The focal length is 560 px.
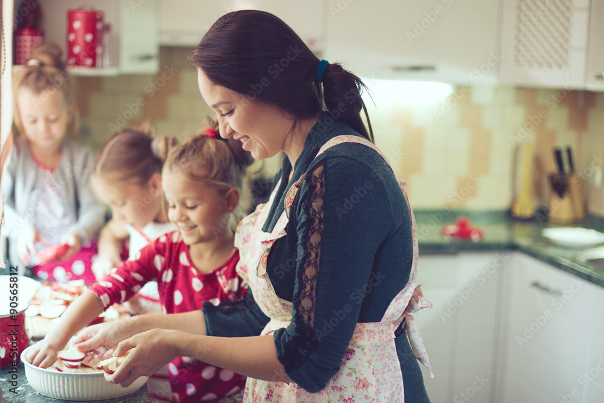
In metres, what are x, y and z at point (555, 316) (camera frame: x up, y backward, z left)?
(-0.43, -2.10, -0.95)

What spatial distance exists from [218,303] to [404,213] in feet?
1.93

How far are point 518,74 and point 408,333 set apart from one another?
5.37ft

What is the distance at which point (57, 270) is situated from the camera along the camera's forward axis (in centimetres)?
204

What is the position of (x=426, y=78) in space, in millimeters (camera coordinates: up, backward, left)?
(504, -2305, -510)

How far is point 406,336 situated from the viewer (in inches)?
41.6

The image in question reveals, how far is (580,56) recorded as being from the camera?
230 cm

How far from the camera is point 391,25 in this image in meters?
2.25

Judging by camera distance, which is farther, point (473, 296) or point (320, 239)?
point (473, 296)

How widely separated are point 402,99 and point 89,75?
143cm

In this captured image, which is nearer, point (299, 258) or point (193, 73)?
point (299, 258)

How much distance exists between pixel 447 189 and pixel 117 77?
1634 mm

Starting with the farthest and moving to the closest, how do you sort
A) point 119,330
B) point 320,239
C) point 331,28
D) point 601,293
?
1. point 331,28
2. point 601,293
3. point 119,330
4. point 320,239

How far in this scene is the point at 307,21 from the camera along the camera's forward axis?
2.20 meters

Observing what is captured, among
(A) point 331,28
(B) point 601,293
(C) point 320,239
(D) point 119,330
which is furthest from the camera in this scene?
(A) point 331,28

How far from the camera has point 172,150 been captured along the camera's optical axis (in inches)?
54.5

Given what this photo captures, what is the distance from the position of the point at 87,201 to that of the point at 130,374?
56.9 inches

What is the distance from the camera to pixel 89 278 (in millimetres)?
2096

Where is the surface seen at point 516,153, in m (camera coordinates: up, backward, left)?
(0.23, -2.74, -1.05)

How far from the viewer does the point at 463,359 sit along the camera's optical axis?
92.8 inches

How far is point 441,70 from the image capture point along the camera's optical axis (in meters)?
2.30

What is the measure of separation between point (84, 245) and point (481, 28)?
1.80 meters

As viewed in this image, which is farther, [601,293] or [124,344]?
[601,293]
